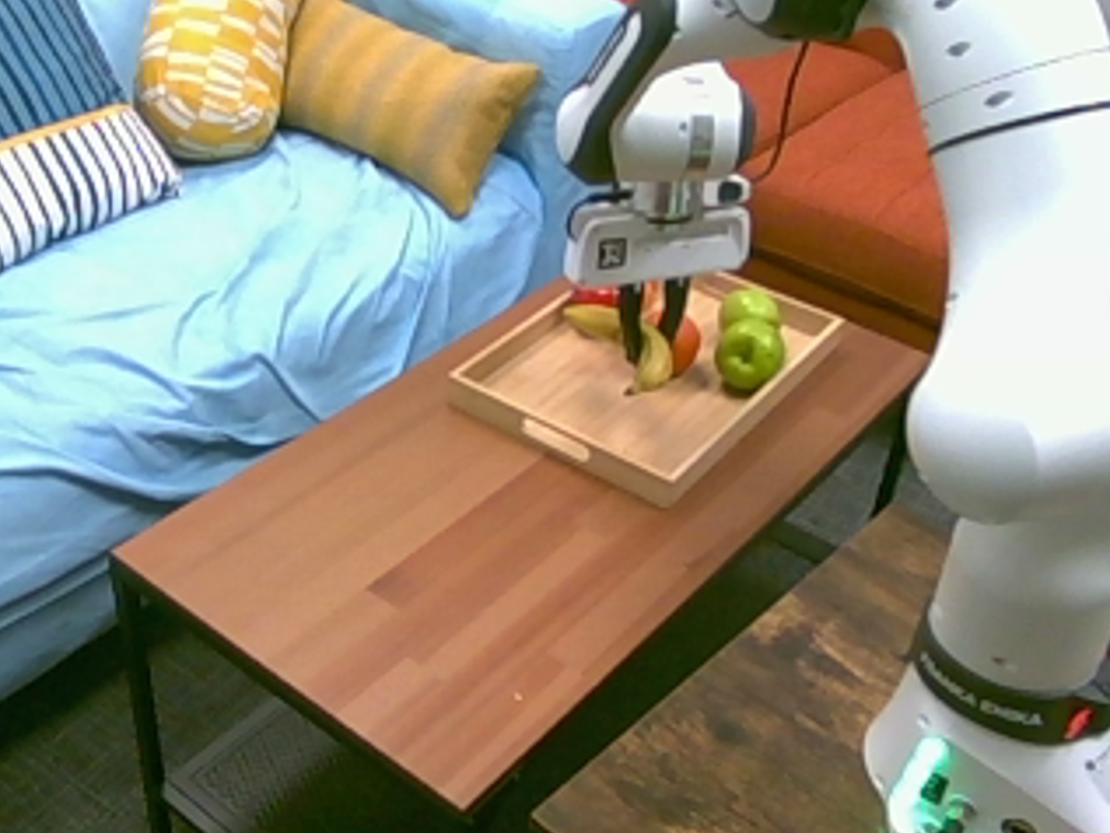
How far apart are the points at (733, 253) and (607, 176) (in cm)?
25.3
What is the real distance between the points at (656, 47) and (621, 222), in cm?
29.5
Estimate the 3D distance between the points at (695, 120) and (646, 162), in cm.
5.6
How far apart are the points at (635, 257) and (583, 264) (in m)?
0.059
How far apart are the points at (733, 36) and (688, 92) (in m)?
0.178
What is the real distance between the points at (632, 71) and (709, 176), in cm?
17.6
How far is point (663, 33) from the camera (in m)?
1.097
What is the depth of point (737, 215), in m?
1.421
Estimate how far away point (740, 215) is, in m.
1.421
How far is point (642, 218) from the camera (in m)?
1.390
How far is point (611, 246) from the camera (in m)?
1.393
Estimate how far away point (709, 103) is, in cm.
124.6
